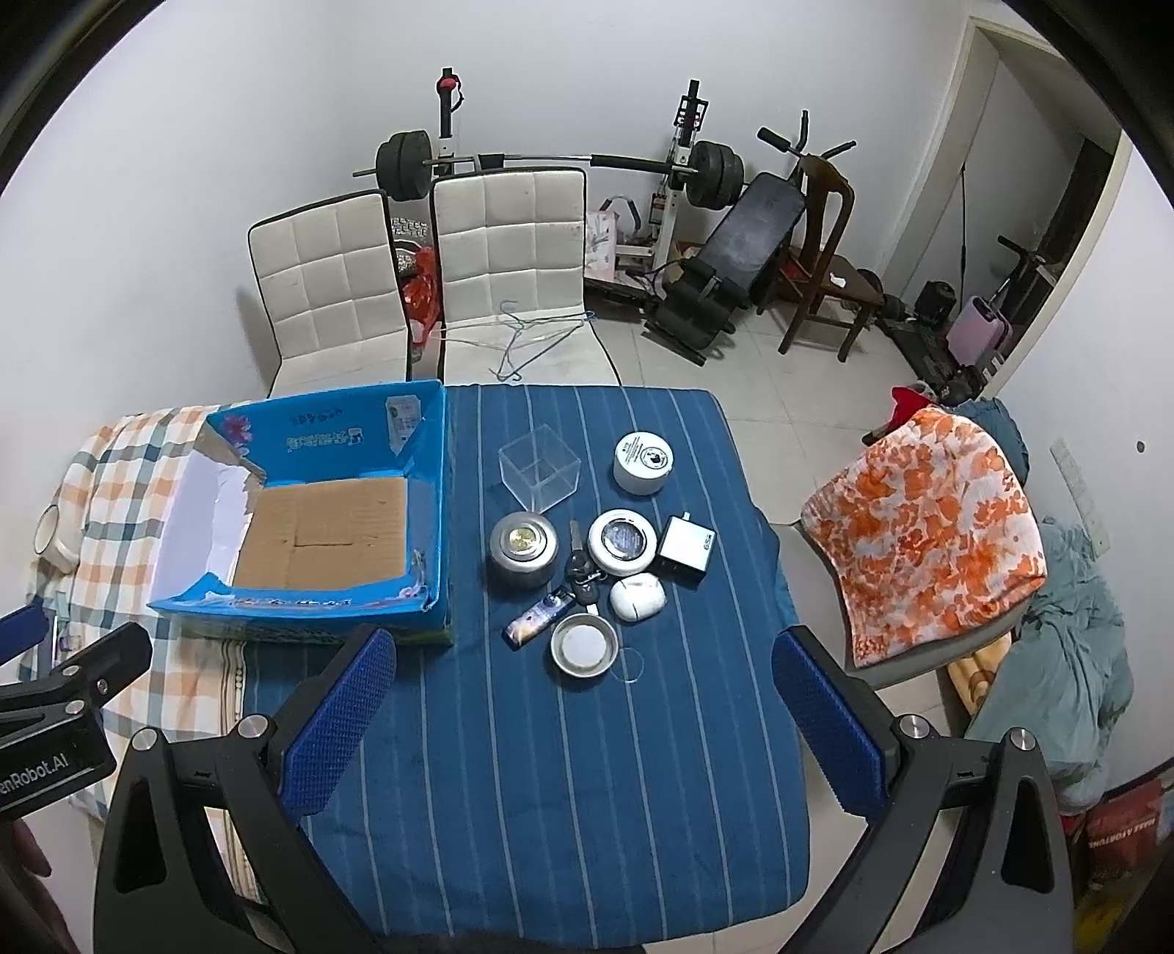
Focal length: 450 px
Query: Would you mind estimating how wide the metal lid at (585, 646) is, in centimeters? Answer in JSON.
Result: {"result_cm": 6.5}
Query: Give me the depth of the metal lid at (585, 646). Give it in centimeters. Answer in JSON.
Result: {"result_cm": 41.7}
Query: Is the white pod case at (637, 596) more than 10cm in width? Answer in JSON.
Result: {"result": false}
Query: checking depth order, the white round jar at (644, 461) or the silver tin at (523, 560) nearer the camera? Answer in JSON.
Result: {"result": "silver tin"}
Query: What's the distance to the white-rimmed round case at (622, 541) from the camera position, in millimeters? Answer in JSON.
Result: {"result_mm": 475}
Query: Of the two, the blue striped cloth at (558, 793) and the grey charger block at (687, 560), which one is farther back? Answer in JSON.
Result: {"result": "grey charger block"}
